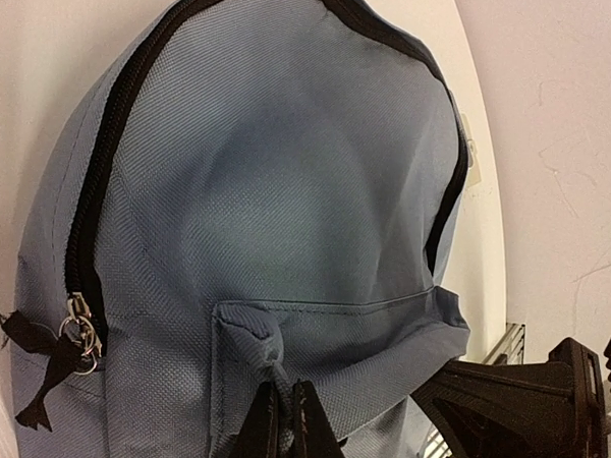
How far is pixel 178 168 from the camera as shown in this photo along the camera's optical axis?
116 millimetres

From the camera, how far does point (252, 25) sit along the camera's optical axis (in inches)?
5.48

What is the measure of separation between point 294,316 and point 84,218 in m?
0.093

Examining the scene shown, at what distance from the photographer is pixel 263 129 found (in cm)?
14.6

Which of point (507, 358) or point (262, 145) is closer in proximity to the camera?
point (262, 145)

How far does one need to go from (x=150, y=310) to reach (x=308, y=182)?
9.3 cm

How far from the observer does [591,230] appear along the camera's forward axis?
1.559ft

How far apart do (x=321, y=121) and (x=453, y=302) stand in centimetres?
15.9

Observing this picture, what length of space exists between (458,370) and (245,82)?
15.9 cm

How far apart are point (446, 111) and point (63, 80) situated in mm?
276

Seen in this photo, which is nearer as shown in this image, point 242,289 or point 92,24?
point 242,289

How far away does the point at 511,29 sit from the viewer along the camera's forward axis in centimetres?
50.6

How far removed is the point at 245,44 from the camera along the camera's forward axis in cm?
13.8

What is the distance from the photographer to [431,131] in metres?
0.241

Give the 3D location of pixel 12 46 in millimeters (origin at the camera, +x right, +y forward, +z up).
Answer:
(-177, 136, 110)

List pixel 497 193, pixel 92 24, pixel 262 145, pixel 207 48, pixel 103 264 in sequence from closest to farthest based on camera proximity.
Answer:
pixel 103 264, pixel 207 48, pixel 262 145, pixel 92 24, pixel 497 193

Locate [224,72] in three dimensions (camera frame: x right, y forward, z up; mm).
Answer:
(-33, 130, 64)

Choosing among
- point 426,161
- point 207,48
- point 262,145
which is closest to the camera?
point 207,48

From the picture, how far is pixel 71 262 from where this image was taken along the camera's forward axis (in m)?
0.091

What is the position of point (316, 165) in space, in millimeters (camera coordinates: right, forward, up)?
(5, 166, 31)

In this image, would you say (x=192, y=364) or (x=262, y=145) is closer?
(x=192, y=364)

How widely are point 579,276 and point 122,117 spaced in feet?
2.324

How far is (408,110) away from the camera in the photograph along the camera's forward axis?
221 millimetres
